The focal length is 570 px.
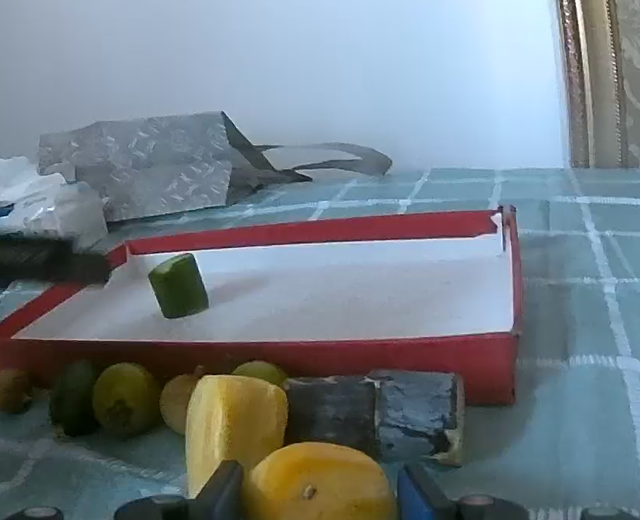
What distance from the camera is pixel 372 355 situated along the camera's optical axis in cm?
23.8

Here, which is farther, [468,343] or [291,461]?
[468,343]

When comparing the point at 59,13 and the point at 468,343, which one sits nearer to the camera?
the point at 468,343

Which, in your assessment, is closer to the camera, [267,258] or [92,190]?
[267,258]

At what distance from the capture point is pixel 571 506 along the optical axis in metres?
0.172

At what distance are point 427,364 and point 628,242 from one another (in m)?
0.265

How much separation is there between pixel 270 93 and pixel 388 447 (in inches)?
33.04

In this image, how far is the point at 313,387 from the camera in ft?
0.708

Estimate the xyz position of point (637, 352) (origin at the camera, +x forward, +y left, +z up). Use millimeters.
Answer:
(257, -161, -43)

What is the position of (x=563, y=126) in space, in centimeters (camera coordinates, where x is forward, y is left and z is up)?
(77.5, -35.2, 20.3)

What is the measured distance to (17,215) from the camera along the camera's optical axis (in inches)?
24.16

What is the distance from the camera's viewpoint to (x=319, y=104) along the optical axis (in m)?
0.935

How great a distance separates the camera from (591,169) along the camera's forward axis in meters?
0.674

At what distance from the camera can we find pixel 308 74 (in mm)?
925

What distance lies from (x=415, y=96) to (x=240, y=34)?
12.42 inches

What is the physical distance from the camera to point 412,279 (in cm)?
38.5

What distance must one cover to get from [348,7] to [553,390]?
2.570ft

